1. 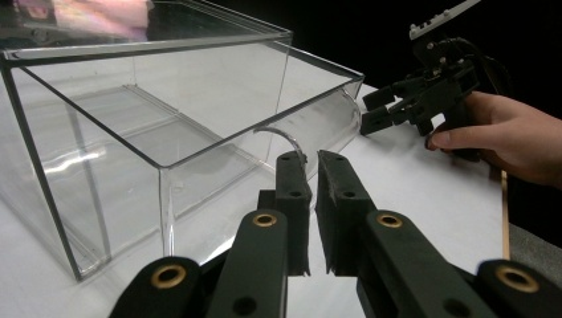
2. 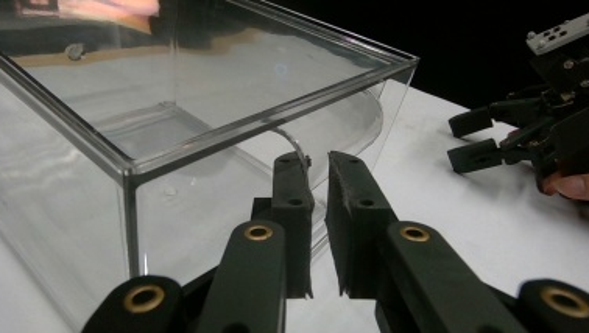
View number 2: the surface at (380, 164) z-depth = 303 mm
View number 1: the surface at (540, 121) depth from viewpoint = 278 mm
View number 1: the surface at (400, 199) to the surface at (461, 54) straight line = 170 mm
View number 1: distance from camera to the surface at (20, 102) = 87 mm
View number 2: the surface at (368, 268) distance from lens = 80 mm
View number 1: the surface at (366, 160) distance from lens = 300 mm
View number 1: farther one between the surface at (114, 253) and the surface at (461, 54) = The surface at (461, 54)
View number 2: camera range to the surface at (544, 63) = 275 mm
